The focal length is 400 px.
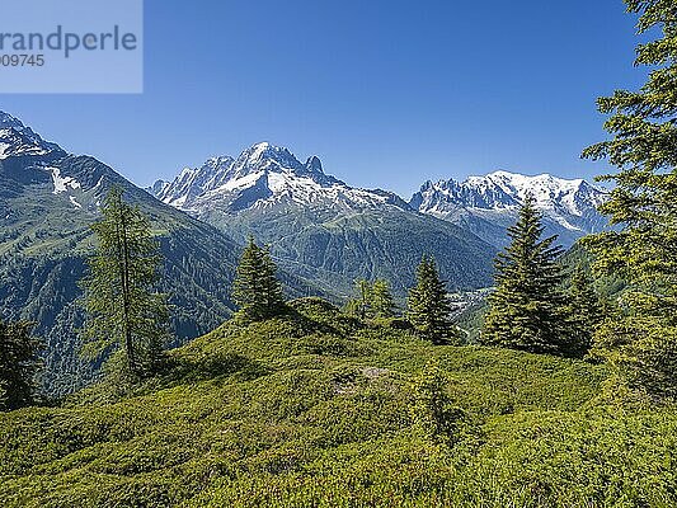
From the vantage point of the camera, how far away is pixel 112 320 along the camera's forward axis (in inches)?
1096

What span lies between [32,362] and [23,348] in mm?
3966

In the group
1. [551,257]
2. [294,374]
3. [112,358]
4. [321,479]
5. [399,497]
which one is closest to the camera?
[399,497]

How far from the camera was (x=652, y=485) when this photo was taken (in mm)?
7350

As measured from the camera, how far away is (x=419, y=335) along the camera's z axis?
4157cm

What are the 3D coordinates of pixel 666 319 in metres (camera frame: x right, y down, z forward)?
(10.04, 2.01, 12.41)

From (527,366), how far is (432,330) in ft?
62.9

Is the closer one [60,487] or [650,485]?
[650,485]

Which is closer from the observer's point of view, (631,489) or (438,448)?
(631,489)

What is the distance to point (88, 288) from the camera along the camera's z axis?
28673 millimetres

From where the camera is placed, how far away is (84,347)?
1073 inches

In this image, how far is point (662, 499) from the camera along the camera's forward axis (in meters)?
7.05

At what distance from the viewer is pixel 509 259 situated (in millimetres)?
39156

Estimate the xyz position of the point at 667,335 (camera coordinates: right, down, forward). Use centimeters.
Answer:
(969, 242, 1193)

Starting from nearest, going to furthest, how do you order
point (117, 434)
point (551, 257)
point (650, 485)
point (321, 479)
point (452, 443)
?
point (650, 485)
point (321, 479)
point (452, 443)
point (117, 434)
point (551, 257)

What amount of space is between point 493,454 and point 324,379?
13.1 meters

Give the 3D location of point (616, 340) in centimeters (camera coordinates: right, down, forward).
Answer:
(947, 296, 1376)

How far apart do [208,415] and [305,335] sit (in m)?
15.4

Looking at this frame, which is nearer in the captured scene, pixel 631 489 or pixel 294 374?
pixel 631 489

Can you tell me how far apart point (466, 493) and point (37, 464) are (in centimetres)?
1421

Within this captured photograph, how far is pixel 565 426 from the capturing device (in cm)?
1098

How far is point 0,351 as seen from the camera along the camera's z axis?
30.7m

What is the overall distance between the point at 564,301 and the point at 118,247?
39238 millimetres
